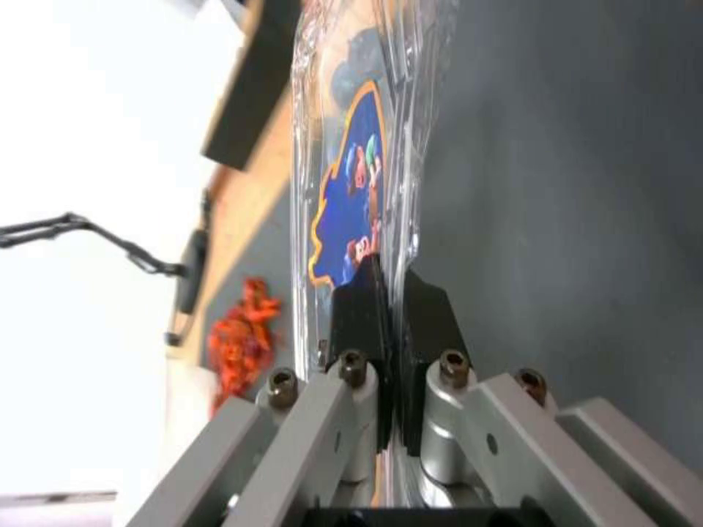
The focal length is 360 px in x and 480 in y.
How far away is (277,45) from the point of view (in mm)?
498

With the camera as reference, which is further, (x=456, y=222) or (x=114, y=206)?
(x=114, y=206)

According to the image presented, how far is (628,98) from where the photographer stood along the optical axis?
0.17 m

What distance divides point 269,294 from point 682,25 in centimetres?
43.3

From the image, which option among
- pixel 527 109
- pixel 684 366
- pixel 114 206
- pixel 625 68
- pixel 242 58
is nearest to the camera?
pixel 684 366

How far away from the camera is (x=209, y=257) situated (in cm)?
80.7

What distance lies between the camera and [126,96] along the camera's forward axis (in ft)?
2.26

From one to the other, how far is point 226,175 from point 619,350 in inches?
31.23

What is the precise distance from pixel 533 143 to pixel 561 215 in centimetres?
4.1

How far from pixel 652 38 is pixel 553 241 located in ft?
0.28

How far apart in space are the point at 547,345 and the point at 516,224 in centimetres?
5.6

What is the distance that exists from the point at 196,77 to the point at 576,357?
738 mm

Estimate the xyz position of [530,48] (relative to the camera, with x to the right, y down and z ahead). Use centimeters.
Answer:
(11.3, -10.3, 22.7)

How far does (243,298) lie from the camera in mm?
566

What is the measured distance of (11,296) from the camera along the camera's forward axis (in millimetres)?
971

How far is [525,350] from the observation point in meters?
0.19

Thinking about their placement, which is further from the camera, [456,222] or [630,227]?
[456,222]

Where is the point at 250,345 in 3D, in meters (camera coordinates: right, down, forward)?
(-0.130, 0.078, 0.448)

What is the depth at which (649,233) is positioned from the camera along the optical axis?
0.16 m

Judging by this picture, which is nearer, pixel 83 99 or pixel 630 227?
pixel 630 227

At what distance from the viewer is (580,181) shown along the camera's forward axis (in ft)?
0.61

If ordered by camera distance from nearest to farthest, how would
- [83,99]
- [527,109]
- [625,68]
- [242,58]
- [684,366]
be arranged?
[684,366], [625,68], [527,109], [242,58], [83,99]

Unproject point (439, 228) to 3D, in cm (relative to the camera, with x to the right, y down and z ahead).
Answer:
(6.2, -1.9, 25.8)
